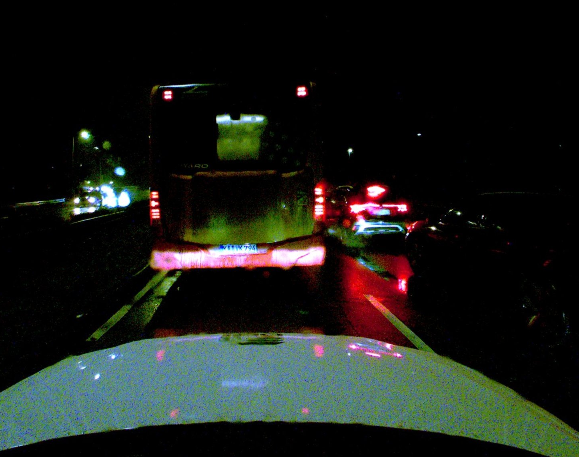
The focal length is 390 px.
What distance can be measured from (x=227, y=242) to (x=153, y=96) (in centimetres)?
229

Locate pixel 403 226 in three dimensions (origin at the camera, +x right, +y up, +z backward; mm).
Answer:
(2905, 63, -10445)

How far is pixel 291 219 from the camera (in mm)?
5541

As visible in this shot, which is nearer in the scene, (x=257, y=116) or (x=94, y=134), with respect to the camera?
(x=257, y=116)

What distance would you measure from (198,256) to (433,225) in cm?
358

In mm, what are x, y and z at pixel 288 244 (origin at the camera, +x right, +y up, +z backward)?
(-24, -222, -5571)

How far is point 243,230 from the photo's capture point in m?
5.46

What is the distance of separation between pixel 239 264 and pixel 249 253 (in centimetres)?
21

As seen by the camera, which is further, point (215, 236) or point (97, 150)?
point (97, 150)

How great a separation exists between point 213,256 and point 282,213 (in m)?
1.14

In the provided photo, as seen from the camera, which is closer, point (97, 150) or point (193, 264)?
point (193, 264)

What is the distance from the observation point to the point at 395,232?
1050 centimetres

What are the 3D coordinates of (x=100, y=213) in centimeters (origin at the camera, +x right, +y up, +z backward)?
(-521, 39, -1022)

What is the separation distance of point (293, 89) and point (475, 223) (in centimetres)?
296

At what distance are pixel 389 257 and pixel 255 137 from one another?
449 cm

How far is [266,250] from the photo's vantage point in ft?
18.2

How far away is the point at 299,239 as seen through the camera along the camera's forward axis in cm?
559

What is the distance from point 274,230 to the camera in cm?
552

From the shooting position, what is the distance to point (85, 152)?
164ft

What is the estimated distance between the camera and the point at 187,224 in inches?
212

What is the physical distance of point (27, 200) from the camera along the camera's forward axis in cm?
2797
